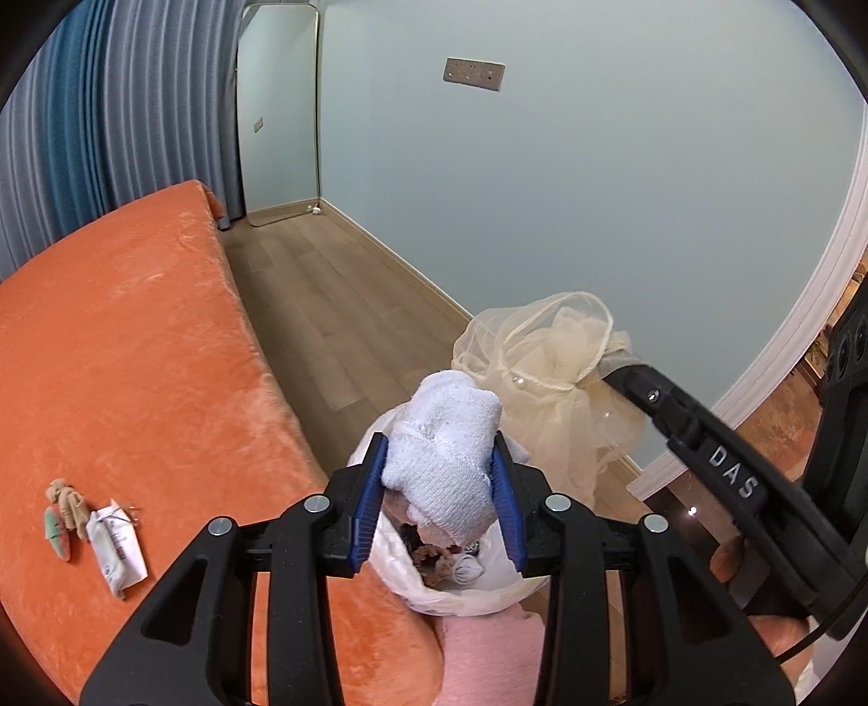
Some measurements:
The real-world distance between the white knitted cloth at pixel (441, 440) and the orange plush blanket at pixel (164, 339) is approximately 57.9 centimeters.
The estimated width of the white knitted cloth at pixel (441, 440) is 3.2 centimeters.
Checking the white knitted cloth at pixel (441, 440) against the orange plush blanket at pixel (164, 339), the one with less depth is the white knitted cloth.
